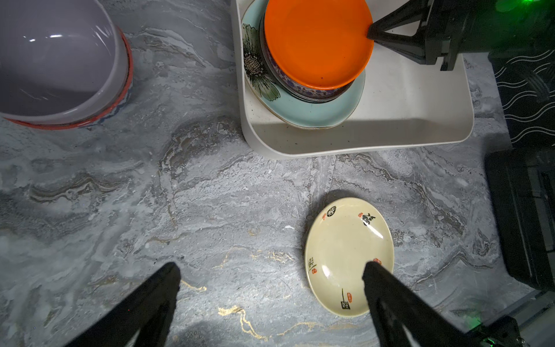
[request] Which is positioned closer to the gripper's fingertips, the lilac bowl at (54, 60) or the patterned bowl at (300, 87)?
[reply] the patterned bowl
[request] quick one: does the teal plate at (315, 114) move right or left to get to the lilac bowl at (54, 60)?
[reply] left
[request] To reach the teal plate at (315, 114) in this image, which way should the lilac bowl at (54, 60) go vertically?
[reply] down
